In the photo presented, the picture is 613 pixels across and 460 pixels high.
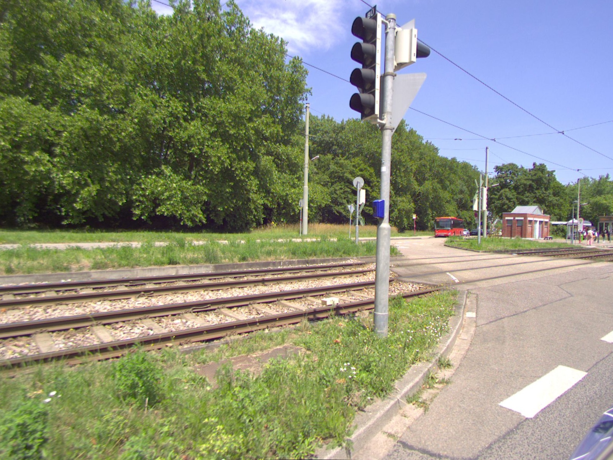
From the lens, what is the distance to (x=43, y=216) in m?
33.5

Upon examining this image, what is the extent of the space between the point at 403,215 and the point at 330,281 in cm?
6228

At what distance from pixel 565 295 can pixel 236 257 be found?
8664 millimetres

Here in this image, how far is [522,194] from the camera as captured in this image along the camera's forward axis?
258 ft

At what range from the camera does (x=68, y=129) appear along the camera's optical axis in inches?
930

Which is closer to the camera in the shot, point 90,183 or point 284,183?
point 90,183

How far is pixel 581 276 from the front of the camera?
1117cm

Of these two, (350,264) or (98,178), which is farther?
(98,178)

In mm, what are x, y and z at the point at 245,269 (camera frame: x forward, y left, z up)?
(11299, 1812, -1118)

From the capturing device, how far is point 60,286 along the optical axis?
770 cm

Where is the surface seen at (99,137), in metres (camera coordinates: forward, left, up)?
(24.65, 13.38, 5.74)

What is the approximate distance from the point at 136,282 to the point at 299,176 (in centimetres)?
3580

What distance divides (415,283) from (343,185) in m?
49.7

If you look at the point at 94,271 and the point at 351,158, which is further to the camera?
the point at 351,158

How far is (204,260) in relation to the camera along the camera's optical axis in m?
11.2

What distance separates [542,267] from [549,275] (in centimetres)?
272

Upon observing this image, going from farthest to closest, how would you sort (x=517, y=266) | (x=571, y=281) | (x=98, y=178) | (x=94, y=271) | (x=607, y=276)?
(x=98, y=178), (x=517, y=266), (x=607, y=276), (x=571, y=281), (x=94, y=271)

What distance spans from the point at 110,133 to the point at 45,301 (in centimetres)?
2221

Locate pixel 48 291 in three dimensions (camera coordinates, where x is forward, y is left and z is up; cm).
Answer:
(749, 504, -115)

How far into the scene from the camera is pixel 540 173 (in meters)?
78.0

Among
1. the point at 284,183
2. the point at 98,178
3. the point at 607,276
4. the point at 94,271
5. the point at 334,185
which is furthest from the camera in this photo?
the point at 334,185

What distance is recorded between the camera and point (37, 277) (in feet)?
26.6

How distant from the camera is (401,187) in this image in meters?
73.4
